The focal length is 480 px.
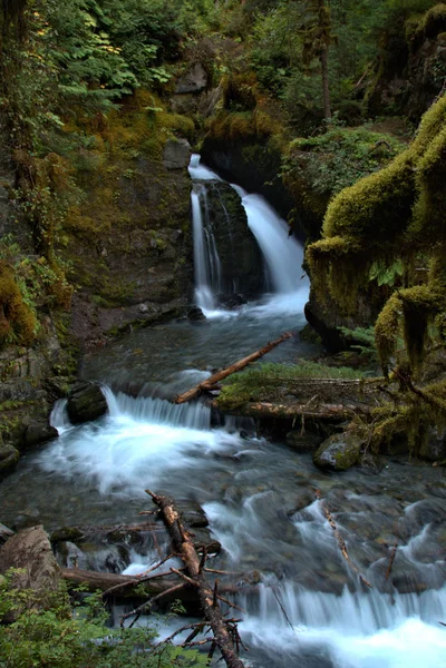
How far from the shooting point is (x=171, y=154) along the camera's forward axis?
15.5 meters

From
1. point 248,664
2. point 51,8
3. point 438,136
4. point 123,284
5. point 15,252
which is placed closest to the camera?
point 438,136

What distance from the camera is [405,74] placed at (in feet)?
45.4

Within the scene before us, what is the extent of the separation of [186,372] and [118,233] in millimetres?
5988

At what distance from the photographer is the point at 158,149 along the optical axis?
50.6 ft

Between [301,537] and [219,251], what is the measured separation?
11706mm

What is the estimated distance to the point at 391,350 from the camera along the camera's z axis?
3.30 m

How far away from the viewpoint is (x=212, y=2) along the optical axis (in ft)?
75.0

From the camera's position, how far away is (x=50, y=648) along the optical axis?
2930 mm

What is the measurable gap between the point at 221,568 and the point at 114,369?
6.44m

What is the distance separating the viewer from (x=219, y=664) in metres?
4.17

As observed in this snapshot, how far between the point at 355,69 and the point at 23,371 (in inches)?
603

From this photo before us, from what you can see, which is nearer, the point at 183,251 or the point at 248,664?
the point at 248,664

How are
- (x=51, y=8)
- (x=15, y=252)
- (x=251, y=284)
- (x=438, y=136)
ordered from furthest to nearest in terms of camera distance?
(x=251, y=284) > (x=51, y=8) > (x=15, y=252) > (x=438, y=136)

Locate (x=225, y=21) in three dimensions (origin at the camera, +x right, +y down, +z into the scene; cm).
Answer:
(12, -1369, 2100)

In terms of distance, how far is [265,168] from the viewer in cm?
1644

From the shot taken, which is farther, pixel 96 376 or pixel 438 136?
pixel 96 376

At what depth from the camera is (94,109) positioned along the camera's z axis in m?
13.8

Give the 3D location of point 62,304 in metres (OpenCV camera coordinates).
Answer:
(-3.57, -0.66, 10.70)

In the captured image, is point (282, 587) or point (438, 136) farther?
point (282, 587)

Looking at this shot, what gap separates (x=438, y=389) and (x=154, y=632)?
2858mm

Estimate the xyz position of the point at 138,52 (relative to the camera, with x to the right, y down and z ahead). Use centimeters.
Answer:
(-277, -927, 1580)

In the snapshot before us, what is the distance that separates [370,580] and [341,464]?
6.51 feet
